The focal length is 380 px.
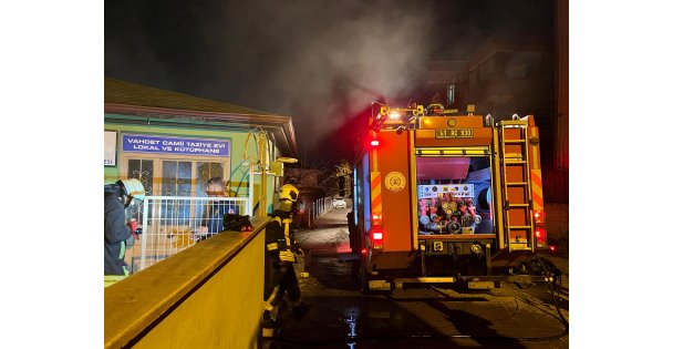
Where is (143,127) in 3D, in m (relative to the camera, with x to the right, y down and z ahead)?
(-4.15, -1.00, 8.08)

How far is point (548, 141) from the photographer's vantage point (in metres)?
18.9

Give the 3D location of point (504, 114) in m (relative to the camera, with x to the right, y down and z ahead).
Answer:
(9.54, -3.40, 21.38)

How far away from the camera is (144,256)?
20.2 ft

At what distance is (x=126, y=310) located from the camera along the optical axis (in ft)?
4.11

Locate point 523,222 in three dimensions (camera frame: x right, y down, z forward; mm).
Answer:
(2818, 719, 5676)

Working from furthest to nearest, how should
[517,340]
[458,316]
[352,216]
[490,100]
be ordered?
[490,100] → [352,216] → [458,316] → [517,340]

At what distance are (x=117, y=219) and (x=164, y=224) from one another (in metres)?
0.76

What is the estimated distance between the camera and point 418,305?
6137 mm

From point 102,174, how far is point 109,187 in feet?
17.8

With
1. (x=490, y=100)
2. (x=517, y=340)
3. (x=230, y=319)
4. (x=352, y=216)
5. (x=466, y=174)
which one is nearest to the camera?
(x=230, y=319)

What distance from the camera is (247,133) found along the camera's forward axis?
8547 mm

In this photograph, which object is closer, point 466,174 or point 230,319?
point 230,319

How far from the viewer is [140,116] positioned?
792cm

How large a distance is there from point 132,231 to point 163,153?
2.16m

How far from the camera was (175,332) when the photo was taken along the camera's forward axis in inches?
61.7

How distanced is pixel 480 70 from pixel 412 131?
1967 cm

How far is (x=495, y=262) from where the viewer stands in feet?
19.8

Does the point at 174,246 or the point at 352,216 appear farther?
the point at 352,216

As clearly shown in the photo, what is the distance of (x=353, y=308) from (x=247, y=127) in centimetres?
467

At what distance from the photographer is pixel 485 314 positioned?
561 cm

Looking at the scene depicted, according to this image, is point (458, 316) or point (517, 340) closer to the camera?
point (517, 340)

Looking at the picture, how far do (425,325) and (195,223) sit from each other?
14.0 ft
